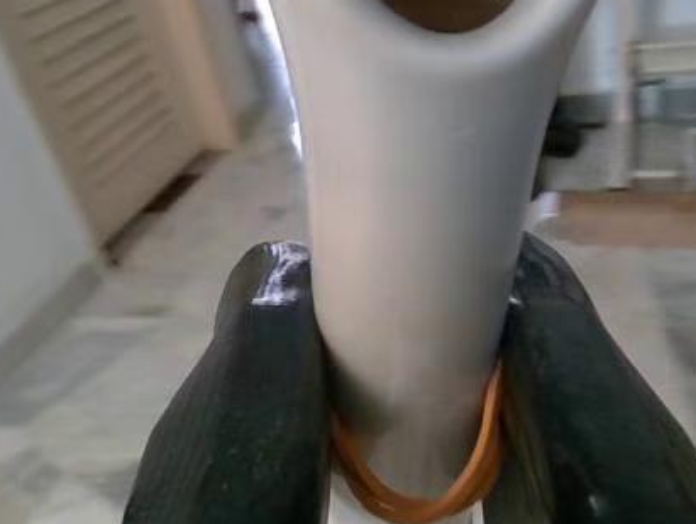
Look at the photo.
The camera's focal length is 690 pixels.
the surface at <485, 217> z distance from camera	6.2 cm.
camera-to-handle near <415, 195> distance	6.0 cm.
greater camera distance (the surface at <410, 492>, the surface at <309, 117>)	The surface at <410, 492>.
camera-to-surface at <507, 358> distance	7.5 cm.
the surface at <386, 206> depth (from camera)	6.1 cm.
